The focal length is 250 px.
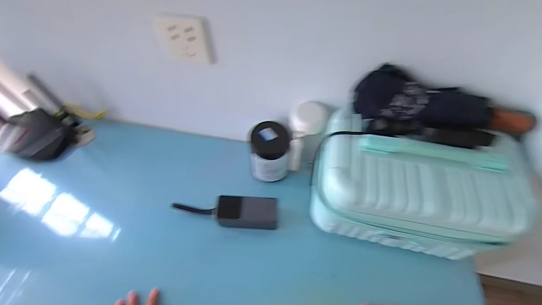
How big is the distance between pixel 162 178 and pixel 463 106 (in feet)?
3.25

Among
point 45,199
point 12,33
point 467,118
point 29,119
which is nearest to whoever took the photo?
point 467,118

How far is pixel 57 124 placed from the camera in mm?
631

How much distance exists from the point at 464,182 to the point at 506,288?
3.811 feet

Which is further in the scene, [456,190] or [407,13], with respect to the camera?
[407,13]

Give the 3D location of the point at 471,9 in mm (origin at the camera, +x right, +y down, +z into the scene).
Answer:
(389, -277, 494)

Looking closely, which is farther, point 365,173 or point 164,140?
point 164,140

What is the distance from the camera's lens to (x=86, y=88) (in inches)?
25.49

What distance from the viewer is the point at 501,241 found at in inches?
14.73

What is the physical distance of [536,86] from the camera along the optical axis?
429 millimetres

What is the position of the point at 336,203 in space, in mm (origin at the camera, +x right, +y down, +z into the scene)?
(105, 81, 408)

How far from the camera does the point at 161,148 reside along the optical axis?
3.098 feet

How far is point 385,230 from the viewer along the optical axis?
43.2 cm

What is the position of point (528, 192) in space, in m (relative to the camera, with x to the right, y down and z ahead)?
(0.379, 0.059, 0.376)

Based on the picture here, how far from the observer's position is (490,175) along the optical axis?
389 mm

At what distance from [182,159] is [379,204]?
33.18 inches

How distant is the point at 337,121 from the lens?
1.537 feet

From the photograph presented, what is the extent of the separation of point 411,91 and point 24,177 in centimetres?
133.1

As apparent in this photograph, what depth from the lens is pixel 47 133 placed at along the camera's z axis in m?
0.63

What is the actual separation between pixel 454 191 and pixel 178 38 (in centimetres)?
51.3

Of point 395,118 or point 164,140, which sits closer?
point 395,118

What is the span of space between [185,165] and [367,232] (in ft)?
2.68

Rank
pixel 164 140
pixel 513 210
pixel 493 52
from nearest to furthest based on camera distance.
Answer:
pixel 513 210 → pixel 493 52 → pixel 164 140
